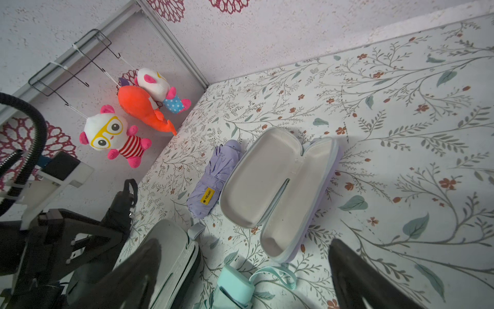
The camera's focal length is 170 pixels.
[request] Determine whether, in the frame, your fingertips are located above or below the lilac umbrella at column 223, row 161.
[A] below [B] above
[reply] [A]
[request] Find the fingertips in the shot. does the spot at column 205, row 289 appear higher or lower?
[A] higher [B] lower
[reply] [B]
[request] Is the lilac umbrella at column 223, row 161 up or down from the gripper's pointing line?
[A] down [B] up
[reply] [A]
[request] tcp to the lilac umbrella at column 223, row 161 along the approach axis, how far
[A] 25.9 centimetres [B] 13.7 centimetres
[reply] [A]
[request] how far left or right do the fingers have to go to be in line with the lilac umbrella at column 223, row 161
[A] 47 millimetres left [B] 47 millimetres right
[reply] [A]
